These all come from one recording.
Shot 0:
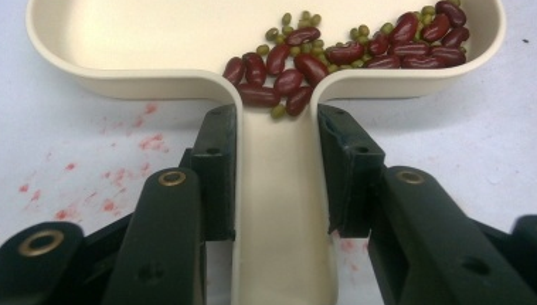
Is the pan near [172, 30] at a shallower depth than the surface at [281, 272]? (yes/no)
No.
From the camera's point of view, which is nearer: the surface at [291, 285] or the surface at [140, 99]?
The surface at [291, 285].
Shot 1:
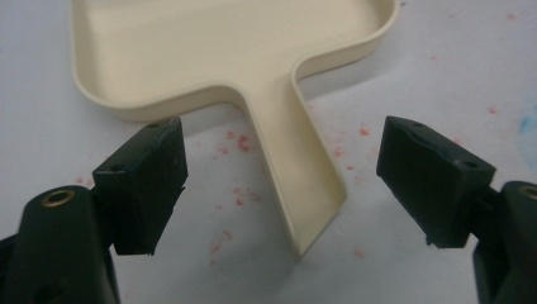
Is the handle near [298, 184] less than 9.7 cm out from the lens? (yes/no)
No.
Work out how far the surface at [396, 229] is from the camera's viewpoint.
~11.9 cm.
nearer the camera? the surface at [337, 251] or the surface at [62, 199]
The surface at [62, 199].
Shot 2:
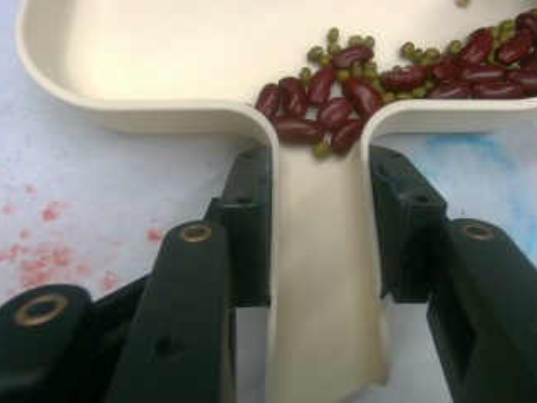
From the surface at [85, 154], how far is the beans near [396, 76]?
~10.0 cm.
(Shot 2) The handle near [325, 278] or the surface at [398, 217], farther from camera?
The handle near [325, 278].
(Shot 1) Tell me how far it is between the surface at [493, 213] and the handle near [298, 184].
~7.6 cm.
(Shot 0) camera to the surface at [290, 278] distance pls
~8.9 cm.
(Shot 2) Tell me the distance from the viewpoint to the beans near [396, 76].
~10.6 cm.
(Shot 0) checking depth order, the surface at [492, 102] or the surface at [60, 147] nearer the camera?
The surface at [60, 147].
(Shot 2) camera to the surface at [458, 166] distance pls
~11.5 cm.
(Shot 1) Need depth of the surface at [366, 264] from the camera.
~11.4 cm.
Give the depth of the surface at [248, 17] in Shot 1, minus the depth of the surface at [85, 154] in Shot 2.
5.0 cm.
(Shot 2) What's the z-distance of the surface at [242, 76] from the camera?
~11.6 cm.
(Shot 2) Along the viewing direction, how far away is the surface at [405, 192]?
~6.9 cm.
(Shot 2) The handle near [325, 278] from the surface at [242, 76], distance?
~6.8 cm.
